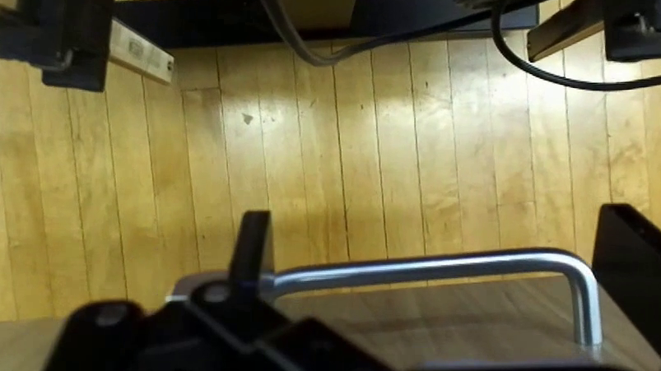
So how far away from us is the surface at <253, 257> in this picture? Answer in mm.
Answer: About 131 mm.
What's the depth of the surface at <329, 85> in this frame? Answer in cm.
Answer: About 88.9 cm.
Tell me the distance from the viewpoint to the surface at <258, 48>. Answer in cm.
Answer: About 88.7 cm.
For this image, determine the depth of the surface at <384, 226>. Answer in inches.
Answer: About 35.4 in.
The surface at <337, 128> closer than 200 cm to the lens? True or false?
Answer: True.
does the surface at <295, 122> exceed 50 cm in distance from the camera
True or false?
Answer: True.
